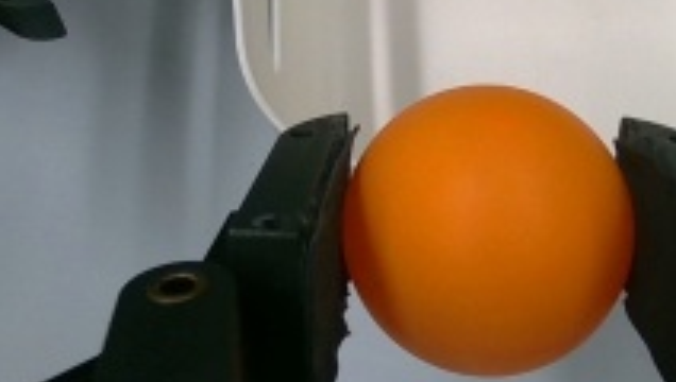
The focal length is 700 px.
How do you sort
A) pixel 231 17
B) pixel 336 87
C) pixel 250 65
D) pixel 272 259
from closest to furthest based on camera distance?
pixel 272 259, pixel 250 65, pixel 336 87, pixel 231 17

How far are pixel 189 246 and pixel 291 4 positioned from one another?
0.12 meters

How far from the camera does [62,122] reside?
0.33 metres

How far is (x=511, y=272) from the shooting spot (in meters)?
0.08

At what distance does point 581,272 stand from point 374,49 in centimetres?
25.6

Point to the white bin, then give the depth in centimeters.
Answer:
(585,11), 32.6 centimeters

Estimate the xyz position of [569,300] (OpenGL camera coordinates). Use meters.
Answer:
(0.027, -0.013, -0.081)

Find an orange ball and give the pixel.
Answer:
(486,227)

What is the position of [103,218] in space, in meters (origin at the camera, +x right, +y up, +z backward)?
(-0.100, -0.011, -0.315)

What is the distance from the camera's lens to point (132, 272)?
1.011ft

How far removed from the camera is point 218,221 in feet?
1.02

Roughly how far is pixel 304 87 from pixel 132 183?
0.10 meters

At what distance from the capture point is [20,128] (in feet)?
1.07

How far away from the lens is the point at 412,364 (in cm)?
29.4

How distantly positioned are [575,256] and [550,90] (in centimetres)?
25.4

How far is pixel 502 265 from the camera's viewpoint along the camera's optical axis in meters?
0.08

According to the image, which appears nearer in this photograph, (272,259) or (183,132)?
(272,259)

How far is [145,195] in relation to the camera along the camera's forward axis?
12.44 inches

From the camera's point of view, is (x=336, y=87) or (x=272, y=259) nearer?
(x=272, y=259)
